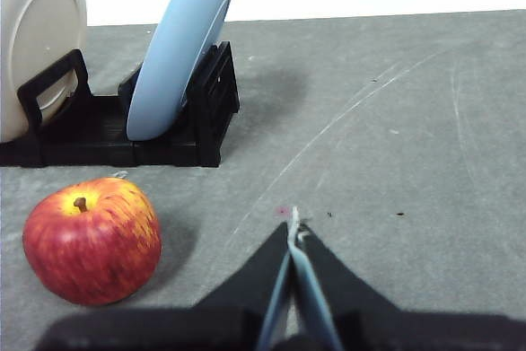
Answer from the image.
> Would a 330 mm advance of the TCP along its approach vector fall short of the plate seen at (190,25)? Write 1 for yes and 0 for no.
0
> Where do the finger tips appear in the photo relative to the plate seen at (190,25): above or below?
below
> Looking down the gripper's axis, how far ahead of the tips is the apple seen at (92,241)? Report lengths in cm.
7.2
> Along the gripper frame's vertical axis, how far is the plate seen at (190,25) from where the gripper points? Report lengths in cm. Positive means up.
5.3
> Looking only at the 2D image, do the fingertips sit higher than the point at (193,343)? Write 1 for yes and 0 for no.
1
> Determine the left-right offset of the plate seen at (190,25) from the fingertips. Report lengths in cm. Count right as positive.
-7.4
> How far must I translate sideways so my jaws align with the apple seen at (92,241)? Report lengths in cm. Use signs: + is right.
-10.8
